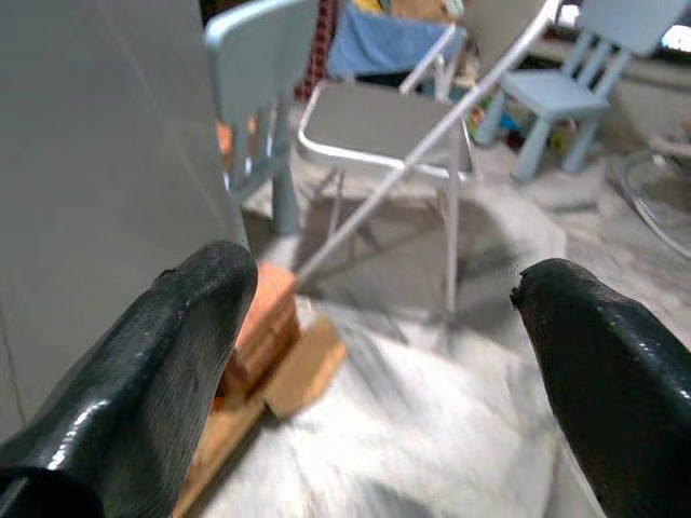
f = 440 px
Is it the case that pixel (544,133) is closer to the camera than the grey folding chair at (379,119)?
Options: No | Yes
No
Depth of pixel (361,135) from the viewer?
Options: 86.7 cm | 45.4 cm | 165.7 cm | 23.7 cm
86.7 cm
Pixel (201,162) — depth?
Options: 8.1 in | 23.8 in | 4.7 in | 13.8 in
23.8 in
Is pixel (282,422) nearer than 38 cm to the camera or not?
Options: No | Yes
No
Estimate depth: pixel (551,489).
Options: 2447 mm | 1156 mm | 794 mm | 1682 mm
794 mm
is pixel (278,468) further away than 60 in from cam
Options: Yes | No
No
